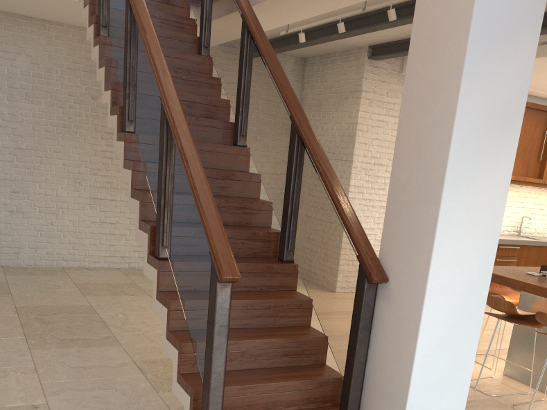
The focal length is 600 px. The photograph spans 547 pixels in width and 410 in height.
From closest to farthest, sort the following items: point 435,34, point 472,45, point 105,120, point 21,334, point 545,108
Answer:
point 472,45 < point 435,34 < point 21,334 < point 105,120 < point 545,108

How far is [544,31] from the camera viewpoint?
5495 mm

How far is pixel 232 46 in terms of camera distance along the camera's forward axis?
5.41m

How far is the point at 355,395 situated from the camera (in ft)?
11.3

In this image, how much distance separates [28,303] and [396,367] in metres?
4.15

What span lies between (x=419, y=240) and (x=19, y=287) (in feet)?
16.4

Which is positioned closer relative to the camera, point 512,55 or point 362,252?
point 512,55

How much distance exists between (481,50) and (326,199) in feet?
4.21

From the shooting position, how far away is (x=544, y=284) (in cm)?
451

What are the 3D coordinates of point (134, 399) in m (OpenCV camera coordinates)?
(-0.92, 1.26, 3.82)

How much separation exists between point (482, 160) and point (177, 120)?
172 cm

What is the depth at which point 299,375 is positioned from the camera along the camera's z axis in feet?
11.8

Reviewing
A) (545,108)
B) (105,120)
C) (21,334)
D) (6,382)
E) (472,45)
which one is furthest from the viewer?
(545,108)

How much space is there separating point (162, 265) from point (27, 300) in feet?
9.63

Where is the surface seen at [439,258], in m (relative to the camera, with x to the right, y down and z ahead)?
(0.84, 0.27, 3.07)

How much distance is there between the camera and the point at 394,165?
3.39 metres

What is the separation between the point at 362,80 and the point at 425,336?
17.0 ft

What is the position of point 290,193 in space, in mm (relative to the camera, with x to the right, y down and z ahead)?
(115, -73, 4264)

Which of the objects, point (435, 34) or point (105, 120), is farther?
point (105, 120)

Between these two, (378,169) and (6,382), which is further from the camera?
(378,169)

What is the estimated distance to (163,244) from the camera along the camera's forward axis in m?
3.88

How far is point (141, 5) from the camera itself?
14.9 ft

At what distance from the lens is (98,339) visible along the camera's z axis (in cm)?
504
